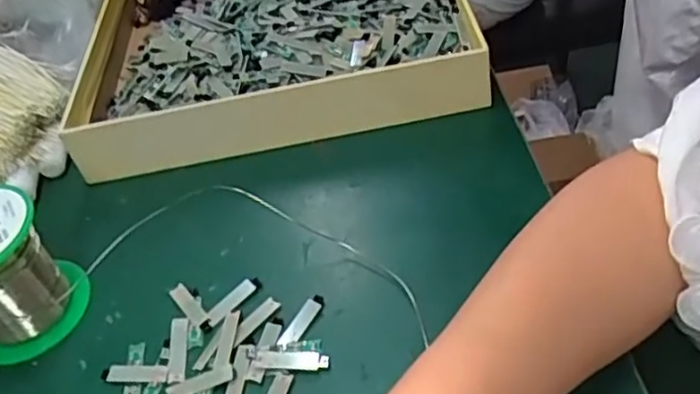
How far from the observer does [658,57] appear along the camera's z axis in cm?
74.9

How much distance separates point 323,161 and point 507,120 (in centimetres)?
12.5

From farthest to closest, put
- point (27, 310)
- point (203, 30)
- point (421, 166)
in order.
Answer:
1. point (203, 30)
2. point (421, 166)
3. point (27, 310)

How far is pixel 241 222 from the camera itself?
40.1 cm

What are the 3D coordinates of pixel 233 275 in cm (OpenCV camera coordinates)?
(-6.5, 4.3, 38.4)

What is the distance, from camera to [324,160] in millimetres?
447

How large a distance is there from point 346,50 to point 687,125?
24.8 centimetres

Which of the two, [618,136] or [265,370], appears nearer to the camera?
[265,370]

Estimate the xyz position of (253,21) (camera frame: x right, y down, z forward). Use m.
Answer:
(-0.072, -0.132, 0.505)

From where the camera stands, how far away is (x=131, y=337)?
37.0 centimetres

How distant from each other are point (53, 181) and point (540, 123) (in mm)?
632

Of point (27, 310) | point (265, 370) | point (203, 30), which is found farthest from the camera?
point (203, 30)

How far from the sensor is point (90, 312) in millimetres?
390

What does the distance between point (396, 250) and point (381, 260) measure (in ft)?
0.03

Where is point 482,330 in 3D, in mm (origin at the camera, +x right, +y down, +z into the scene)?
(49, 49, 250)

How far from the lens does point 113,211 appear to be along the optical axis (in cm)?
43.8

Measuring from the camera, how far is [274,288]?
0.38m

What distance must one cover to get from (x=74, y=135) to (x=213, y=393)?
0.19 meters

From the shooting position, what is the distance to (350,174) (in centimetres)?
43.3

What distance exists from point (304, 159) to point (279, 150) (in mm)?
20

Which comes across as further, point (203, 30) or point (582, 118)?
point (582, 118)

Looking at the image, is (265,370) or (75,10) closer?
(265,370)

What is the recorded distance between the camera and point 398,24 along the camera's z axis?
49.3 cm
